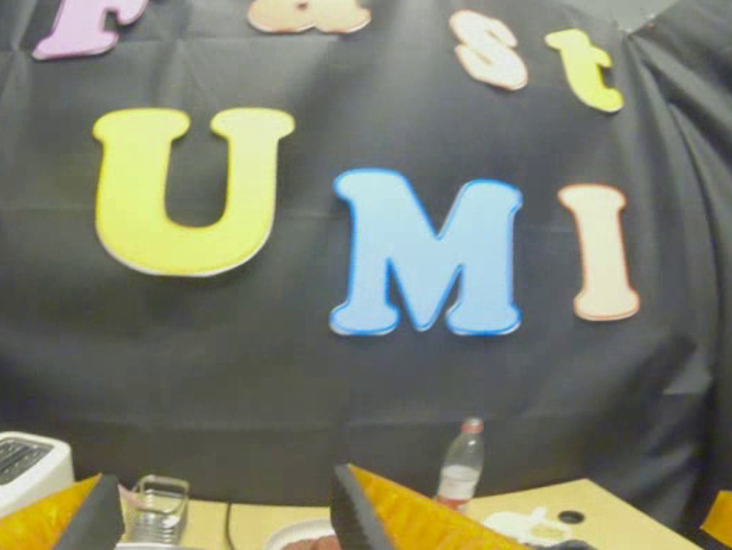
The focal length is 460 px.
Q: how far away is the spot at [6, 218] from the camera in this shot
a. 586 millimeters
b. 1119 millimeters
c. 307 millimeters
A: a. 586 millimeters
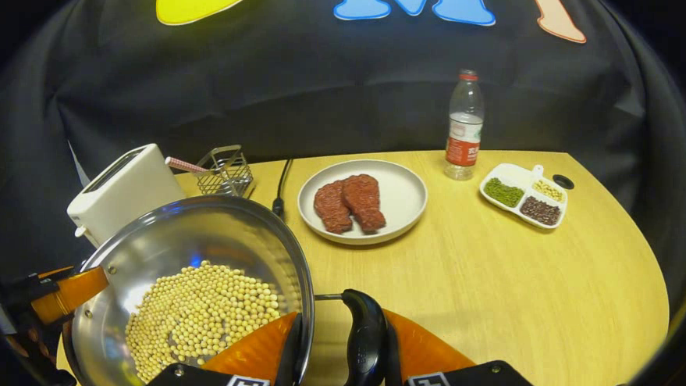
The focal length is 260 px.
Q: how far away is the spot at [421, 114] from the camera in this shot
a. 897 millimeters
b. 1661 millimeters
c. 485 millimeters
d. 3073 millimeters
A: c. 485 millimeters
